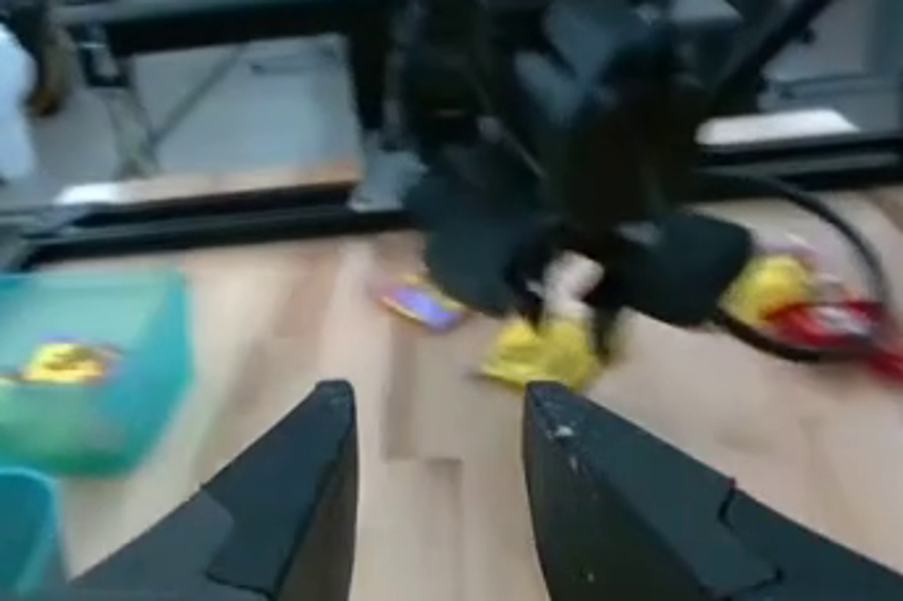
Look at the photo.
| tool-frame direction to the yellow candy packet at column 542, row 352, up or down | down |
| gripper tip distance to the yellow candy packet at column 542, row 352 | 15.9 in |
